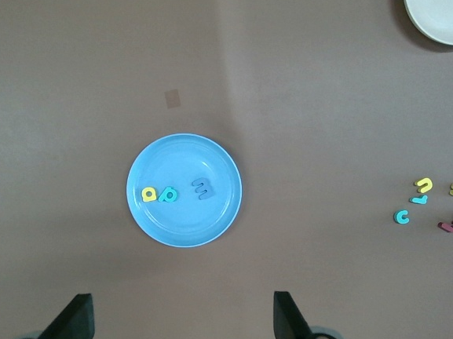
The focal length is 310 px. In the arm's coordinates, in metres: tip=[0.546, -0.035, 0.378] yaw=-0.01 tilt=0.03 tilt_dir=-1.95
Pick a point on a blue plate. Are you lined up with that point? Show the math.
Blue plate: pixel (190, 206)
Spot straight below the gripper: (201, 193)
Gap right in the image ≈ -0.020 m
Gap up in the image ≈ -0.025 m
Image right, in the arm's axes = (cos(yaw), sin(yaw)) = (cos(-0.01), sin(-0.01)) = (1.000, -0.010)
Image up, in the arm's axes = (-sin(yaw), cos(yaw)) = (0.010, 1.000)
Move = gap right · image right + gap up · image up = -0.020 · (1.000, -0.010) + (-0.025) · (0.010, 1.000) = (-0.020, -0.025) m
New position = tip + move = (0.546, -0.035) + (-0.020, -0.025) = (0.526, -0.060) m
Distance to move = √((-0.020)² + (-0.025)²) = 0.032 m
Lined up (within 0.02 m)? 0.032 ≥ 0.02, so no
